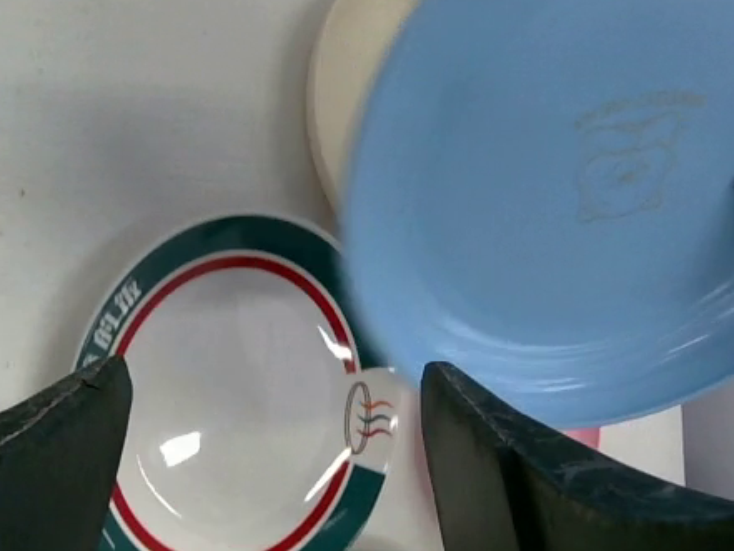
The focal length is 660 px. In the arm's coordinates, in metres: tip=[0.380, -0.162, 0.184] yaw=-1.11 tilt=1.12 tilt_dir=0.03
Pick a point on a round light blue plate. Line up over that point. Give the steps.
Round light blue plate: pixel (553, 235)
Where the gripper would land: (28, 361)
Error right in the picture: about 0.111 m
Error up in the picture: about 0.044 m
Picture right, in the arm's axes = (cos(yaw), sin(yaw)) = (cos(-1.11), sin(-1.11)) = (0.445, -0.896)
Picture up, in the arm's axes = (-sin(yaw), cos(yaw)) = (0.896, 0.445)
Move = error right * picture right + error up * picture up = 0.111 * (0.445, -0.896) + 0.044 * (0.896, 0.445) = (0.089, -0.080) m
New position = tip + move = (0.380, -0.162) + (0.089, -0.080) = (0.469, -0.242) m
Distance to move = sqrt(0.089^2 + (-0.080)^2) = 0.120 m
Lined up before the move (within 0.02 m)? 0.120 >= 0.02, so no
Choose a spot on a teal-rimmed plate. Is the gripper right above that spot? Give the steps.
Teal-rimmed plate: pixel (265, 418)
Where the gripper would land: (28, 361)
Error right in the picture: about 0.126 m
Error up in the picture: about -0.031 m
Picture right, in the arm's axes = (cos(yaw), sin(yaw)) = (cos(-1.11), sin(-1.11)) = (0.445, -0.896)
Picture up, in the arm's axes = (-sin(yaw), cos(yaw)) = (0.896, 0.445)
Move = error right * picture right + error up * picture up = 0.126 * (0.445, -0.896) + (-0.031) * (0.896, 0.445) = (0.028, -0.127) m
New position = tip + move = (0.380, -0.162) + (0.028, -0.127) = (0.408, -0.289) m
Distance to move = sqrt(0.028^2 + (-0.127)^2) = 0.130 m
Lined up (within 0.02 m)? 0.130 >= 0.02, so no
